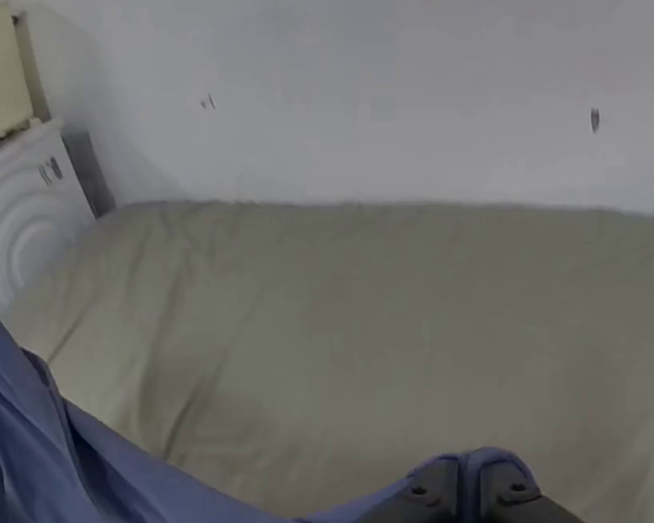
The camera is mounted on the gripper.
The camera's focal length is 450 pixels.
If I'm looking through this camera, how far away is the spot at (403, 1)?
The camera is 84.1 cm from the spot at (403, 1).
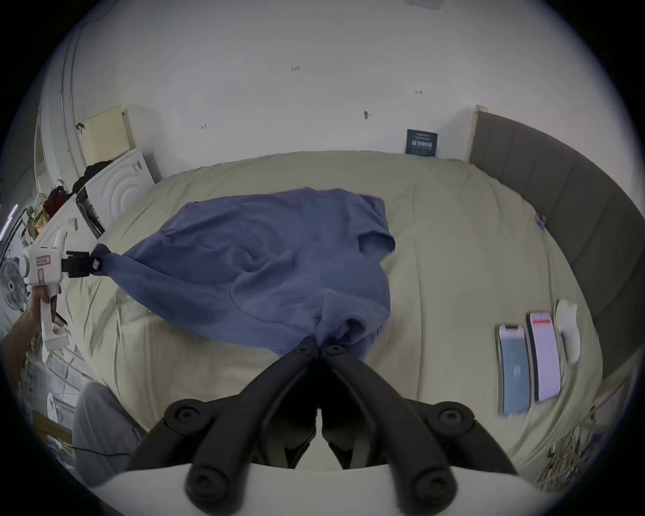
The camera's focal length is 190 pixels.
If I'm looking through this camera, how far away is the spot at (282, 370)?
The camera is 7.3 cm from the spot at (282, 370).
